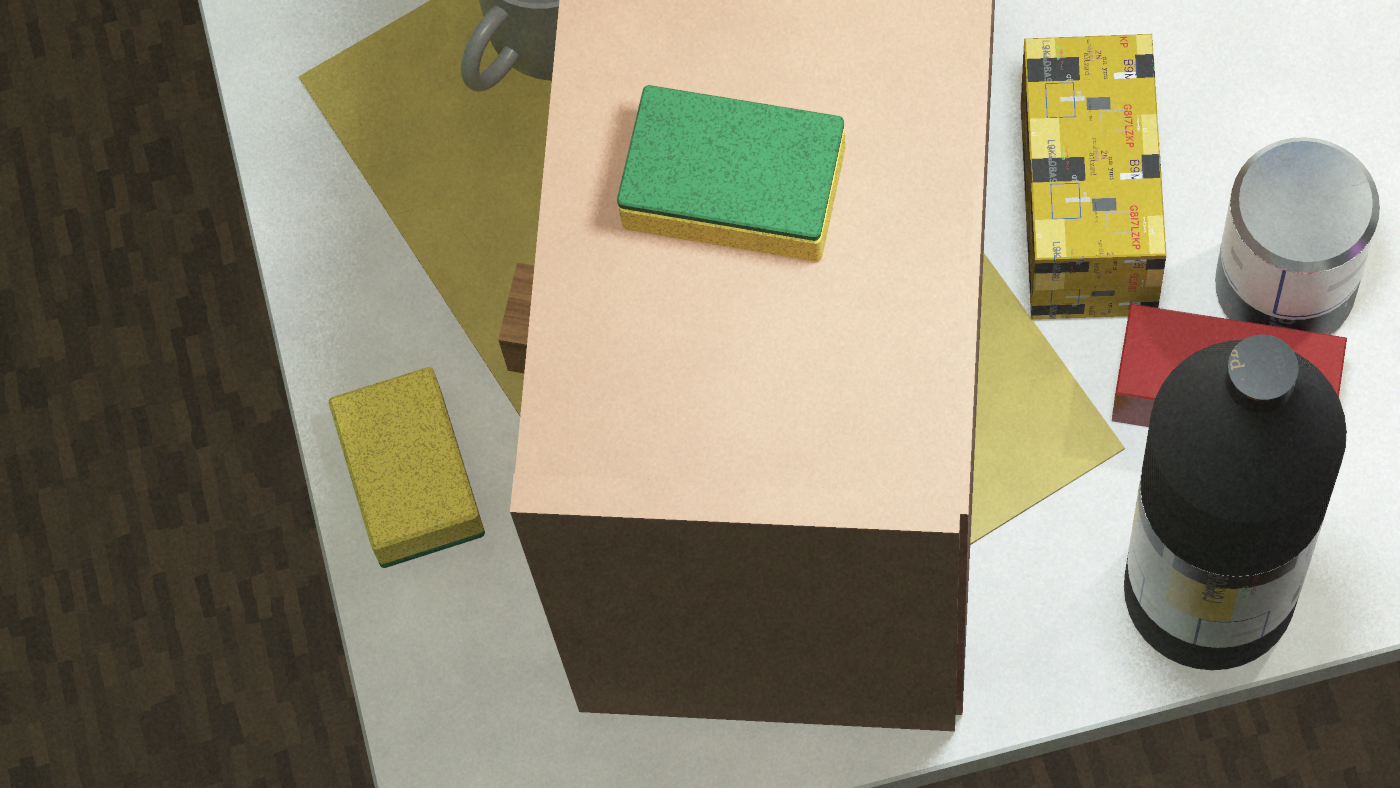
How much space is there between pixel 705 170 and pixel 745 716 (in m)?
0.368

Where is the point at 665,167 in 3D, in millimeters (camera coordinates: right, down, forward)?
(-15, -98, 1521)

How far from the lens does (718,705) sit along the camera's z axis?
5.786 feet

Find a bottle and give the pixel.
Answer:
(1231, 501)

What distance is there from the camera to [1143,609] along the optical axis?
175.7 centimetres

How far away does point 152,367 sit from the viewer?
2.760 m

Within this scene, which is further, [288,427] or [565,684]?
[288,427]

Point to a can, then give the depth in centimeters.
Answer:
[1297,236], 174.7 centimeters

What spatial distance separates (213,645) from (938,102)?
1.257 m

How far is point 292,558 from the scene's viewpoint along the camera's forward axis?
269.7 cm

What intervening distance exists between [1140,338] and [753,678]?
0.907 feet

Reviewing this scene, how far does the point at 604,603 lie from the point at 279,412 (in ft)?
3.817

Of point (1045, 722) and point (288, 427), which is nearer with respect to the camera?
point (1045, 722)

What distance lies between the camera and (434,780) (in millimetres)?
1789

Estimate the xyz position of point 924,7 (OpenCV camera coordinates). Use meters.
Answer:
(0.100, -0.173, 1.574)

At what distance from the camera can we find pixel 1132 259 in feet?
5.840

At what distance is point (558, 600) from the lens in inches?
63.60

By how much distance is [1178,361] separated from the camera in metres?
1.800

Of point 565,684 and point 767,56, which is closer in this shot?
point 767,56
